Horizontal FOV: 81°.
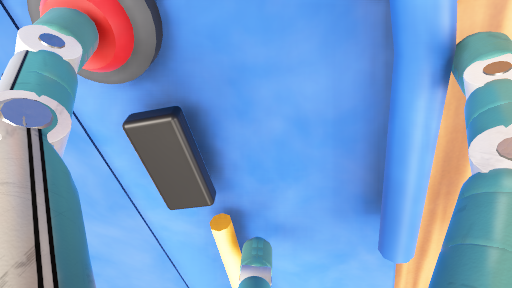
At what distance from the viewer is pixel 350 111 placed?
0.495 ft

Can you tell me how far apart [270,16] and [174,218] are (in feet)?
0.48

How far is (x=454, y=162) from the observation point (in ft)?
0.58

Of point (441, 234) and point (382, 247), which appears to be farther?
point (441, 234)

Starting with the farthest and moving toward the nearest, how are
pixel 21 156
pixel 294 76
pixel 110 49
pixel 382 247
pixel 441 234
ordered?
pixel 441 234 > pixel 382 247 > pixel 294 76 > pixel 110 49 > pixel 21 156

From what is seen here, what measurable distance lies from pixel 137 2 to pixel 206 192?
94 mm

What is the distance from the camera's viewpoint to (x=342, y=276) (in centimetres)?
23.7

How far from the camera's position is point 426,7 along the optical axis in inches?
3.64

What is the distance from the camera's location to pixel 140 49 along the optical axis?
0.13 meters

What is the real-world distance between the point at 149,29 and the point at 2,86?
2.45 inches

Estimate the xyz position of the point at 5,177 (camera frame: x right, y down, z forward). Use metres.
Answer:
(-0.046, 0.006, 0.056)

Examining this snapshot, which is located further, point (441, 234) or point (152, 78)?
point (441, 234)

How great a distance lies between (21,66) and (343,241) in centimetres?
20.1

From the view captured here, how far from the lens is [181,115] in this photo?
140mm

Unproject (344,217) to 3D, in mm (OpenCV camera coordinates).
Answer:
(58, 48, 197)

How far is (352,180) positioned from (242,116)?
76 mm

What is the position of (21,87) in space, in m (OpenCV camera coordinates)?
(-0.056, -0.014, 0.073)

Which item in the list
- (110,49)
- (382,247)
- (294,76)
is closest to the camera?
(110,49)

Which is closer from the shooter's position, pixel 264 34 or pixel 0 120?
pixel 0 120

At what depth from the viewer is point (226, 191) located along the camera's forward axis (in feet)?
0.62

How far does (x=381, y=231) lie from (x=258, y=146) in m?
0.08

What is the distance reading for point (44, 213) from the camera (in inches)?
2.16

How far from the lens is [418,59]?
10.3 cm
